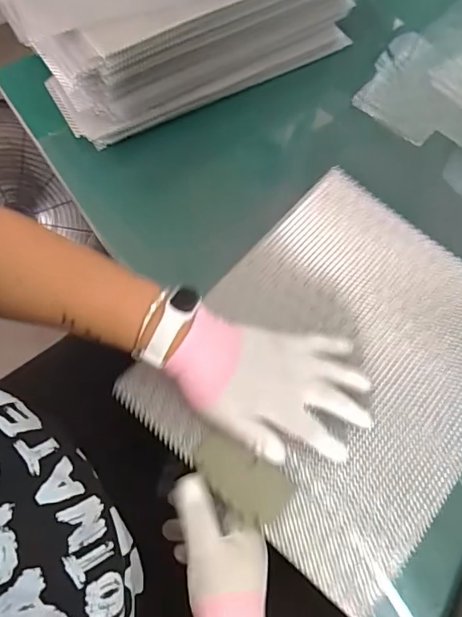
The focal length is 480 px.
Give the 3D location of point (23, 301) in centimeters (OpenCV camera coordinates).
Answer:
(-16.2, -0.5, 37.5)

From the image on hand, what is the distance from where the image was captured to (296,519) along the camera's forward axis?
0.393 meters

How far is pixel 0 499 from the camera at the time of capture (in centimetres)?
26.0

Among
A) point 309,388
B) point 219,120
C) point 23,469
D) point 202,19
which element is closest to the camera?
point 23,469

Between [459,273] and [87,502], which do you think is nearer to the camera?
[87,502]

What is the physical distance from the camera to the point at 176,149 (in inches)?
24.21

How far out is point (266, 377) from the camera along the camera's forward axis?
1.319 feet

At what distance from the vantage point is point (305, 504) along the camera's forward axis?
396 millimetres

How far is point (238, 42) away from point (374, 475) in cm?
46.2

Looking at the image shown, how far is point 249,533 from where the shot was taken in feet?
1.272

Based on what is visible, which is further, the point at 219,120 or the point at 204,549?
the point at 219,120

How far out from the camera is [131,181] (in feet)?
2.104

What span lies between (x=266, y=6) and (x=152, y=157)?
21.5cm

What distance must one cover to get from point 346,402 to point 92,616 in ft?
0.820

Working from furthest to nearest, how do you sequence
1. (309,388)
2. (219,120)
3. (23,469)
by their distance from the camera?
(219,120) → (309,388) → (23,469)

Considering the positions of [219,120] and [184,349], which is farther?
[219,120]

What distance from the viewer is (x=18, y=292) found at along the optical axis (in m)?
0.369

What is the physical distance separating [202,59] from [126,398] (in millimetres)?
362

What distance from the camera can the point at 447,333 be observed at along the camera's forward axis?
0.470 metres

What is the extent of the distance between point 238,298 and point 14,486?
0.263 meters

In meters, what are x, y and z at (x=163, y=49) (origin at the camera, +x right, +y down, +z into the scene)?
(-0.067, -0.256, 0.474)

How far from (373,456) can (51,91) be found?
52.8 cm

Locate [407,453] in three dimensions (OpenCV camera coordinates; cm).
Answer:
(15.4, 12.7, 42.0)
